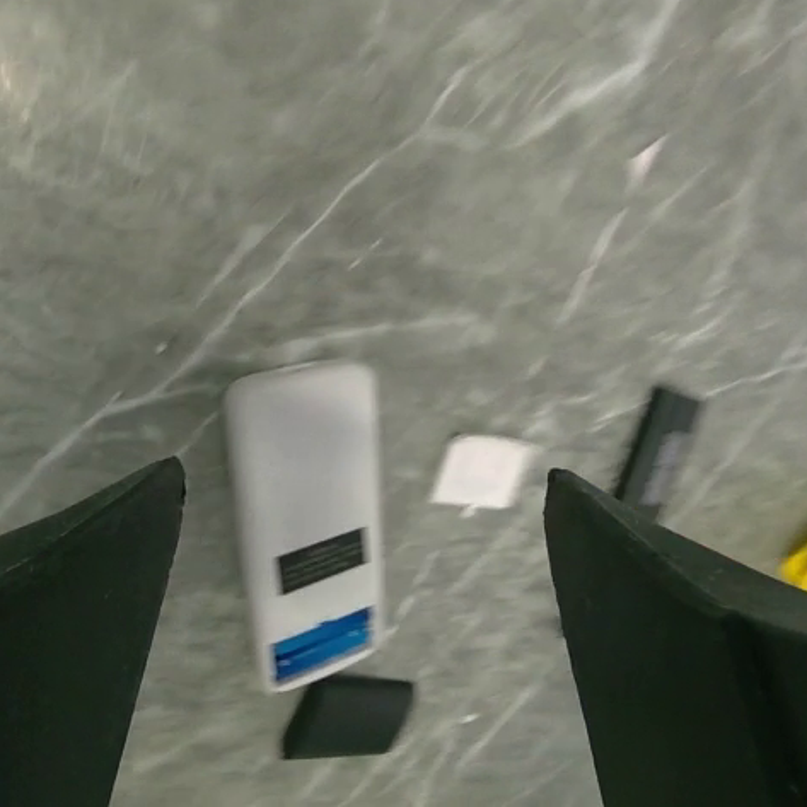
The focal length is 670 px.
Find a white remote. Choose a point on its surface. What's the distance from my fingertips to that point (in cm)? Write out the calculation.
Where the fingertips would meet: at (363, 481), depth: about 14.9 cm
White remote: at (292, 449), depth: about 23.2 cm
Ahead = object depth - fingertip depth = 23.2 - 14.9 = 8.3 cm
Right of the fingertips: about -2.8 cm
Down from the fingertips: about -0.1 cm
Total distance = sqrt(ahead^2 + right^2 + down^2) = sqrt(8.3^2 + (-2.8)^2 + (-0.1)^2) = 8.8 cm
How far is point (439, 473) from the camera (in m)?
0.294
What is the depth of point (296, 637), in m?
0.261
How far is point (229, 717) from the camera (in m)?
0.274
